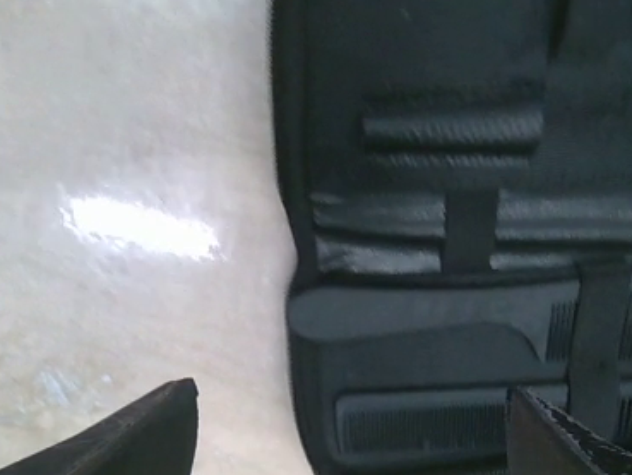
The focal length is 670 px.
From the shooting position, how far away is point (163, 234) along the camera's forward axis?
237 mm

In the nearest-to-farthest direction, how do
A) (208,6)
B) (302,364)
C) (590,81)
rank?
(590,81) → (208,6) → (302,364)

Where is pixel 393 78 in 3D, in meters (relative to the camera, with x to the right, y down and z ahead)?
(0.023, -0.046, 0.197)

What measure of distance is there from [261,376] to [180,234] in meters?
0.06

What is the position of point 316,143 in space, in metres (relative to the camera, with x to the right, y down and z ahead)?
(0.000, -0.029, 0.209)

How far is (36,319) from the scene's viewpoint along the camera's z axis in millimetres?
246

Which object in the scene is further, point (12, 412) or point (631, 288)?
point (12, 412)

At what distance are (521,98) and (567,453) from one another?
0.13m

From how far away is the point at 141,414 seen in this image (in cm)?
12.2

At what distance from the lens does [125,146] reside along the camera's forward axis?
0.23m

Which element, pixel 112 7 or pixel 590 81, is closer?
pixel 590 81

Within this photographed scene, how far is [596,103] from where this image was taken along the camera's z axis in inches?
7.89

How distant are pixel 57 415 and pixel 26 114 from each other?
11.1cm

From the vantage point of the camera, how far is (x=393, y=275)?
9.19 inches

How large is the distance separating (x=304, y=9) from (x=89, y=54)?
0.253 feet

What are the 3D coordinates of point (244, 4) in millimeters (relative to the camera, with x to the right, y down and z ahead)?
(-22, -72, 216)

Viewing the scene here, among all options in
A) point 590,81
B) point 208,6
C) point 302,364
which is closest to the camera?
point 590,81

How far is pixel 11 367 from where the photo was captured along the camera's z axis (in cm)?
25.2

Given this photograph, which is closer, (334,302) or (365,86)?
(365,86)

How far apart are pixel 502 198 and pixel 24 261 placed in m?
0.17

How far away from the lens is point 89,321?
24.6cm

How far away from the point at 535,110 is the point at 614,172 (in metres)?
0.04

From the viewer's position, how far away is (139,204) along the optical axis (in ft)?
0.77
